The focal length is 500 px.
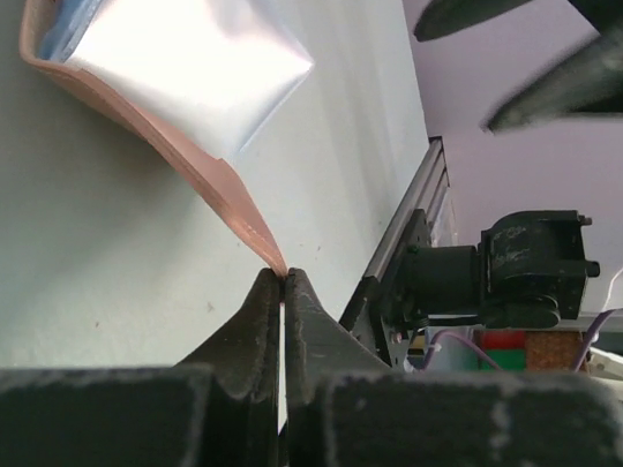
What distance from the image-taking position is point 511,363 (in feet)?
2.603

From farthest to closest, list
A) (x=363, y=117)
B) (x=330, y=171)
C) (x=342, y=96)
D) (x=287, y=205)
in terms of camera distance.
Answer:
(x=363, y=117) > (x=342, y=96) > (x=330, y=171) > (x=287, y=205)

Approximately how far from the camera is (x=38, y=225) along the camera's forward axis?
0.465ft

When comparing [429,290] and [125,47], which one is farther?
[429,290]

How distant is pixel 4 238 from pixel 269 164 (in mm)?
156

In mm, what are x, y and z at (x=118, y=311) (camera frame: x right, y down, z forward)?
(-66, 27, 167)

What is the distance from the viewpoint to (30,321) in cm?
13.8

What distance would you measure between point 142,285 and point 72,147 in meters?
0.055

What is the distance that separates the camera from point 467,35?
645mm

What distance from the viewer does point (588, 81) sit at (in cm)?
14.8

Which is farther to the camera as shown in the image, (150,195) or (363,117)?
(363,117)

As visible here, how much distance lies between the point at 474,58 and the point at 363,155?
1.108 ft

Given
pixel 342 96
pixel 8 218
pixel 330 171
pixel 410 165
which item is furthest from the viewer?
pixel 410 165

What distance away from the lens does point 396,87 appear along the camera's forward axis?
1.719 feet

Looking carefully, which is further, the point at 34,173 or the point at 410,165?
the point at 410,165

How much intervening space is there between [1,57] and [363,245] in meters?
0.299

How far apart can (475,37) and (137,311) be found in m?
0.611

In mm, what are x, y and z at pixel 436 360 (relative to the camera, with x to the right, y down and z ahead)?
(138, 141, 561)

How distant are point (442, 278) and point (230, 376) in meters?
0.386

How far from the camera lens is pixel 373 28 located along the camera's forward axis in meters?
0.466

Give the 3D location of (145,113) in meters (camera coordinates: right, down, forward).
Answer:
(-0.052, -0.038, 0.152)

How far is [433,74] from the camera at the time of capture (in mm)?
683

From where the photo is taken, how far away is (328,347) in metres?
0.087
